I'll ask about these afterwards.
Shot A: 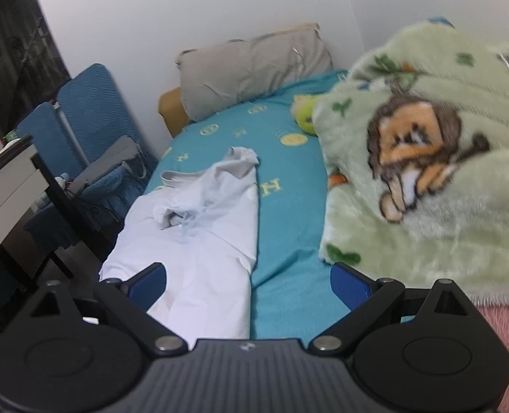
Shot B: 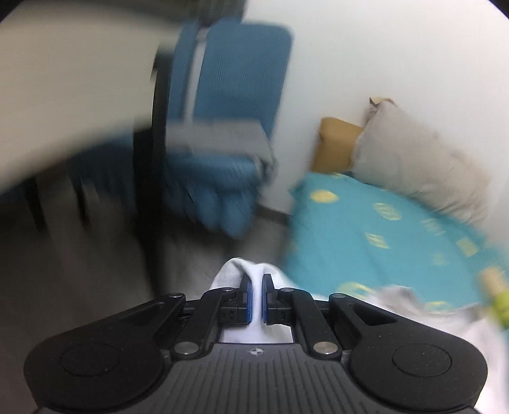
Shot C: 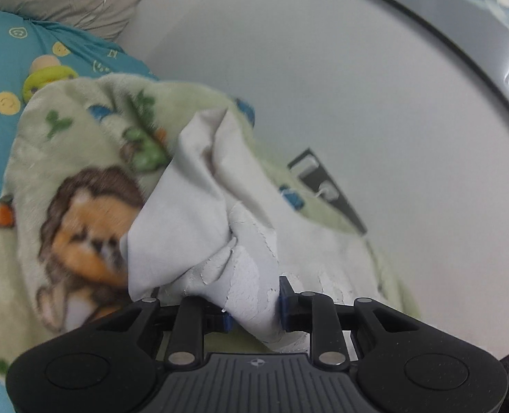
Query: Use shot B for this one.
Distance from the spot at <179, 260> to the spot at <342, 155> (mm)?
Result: approximately 700 mm
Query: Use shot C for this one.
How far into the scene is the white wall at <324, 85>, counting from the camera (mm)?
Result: approximately 603 mm
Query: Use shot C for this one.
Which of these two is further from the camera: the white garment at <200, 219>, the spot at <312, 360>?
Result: the white garment at <200, 219>
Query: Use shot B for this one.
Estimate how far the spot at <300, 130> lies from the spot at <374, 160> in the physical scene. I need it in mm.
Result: approximately 345 mm
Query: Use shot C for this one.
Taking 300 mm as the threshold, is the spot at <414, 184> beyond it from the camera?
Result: yes
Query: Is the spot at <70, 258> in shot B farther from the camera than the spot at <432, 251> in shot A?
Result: yes
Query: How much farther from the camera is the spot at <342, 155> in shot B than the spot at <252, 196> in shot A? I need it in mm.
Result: 287 mm
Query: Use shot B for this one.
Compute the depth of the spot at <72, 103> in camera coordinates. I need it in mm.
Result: approximately 183 mm
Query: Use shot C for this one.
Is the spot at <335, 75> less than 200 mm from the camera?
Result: no
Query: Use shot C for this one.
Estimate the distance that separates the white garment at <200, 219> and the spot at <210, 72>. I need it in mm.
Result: approximately 843 mm
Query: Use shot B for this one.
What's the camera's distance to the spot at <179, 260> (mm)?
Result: approximately 822 mm
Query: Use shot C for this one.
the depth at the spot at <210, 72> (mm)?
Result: approximately 800 mm
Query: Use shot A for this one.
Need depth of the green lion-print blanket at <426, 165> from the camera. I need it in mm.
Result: approximately 260 mm
